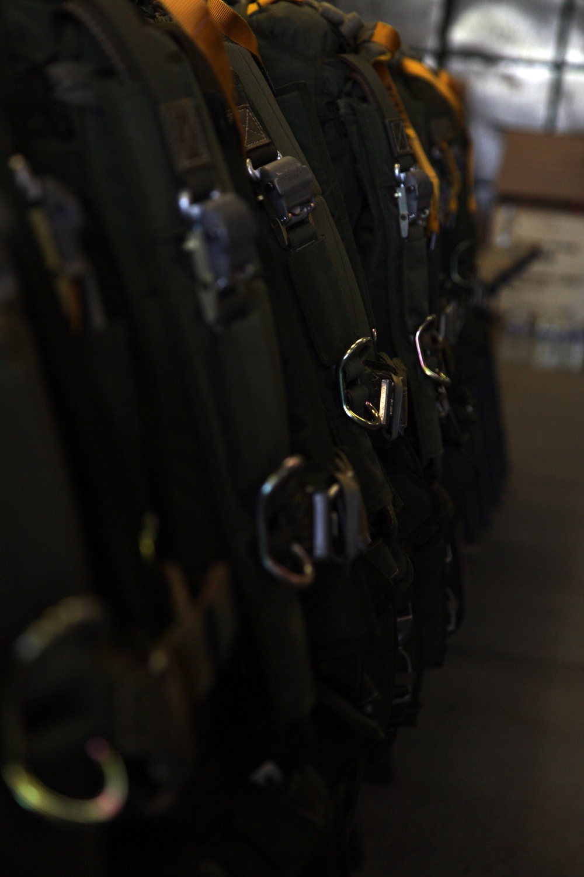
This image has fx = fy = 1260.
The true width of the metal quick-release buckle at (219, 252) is 45 millimeters.
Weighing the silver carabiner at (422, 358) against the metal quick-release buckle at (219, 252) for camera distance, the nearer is the metal quick-release buckle.
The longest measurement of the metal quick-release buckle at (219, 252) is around 88 millimeters.
